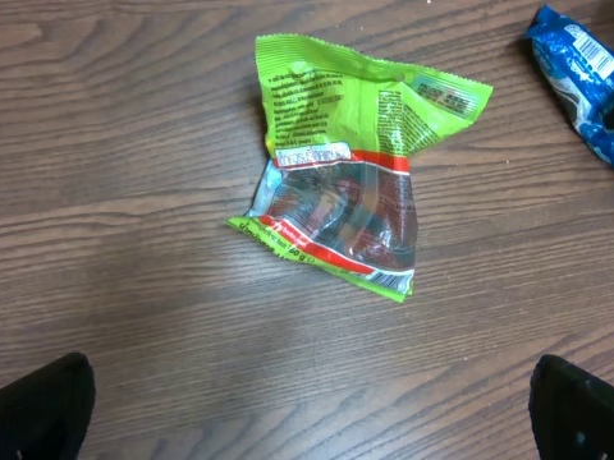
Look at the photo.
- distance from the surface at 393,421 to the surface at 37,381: 27.7 centimetres.
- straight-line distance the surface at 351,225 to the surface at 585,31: 24.6 centimetres.
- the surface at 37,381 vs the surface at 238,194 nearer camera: The surface at 37,381.
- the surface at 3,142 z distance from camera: 26.3 centimetres.
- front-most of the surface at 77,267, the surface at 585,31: The surface at 77,267.
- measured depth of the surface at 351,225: 27.1 centimetres.
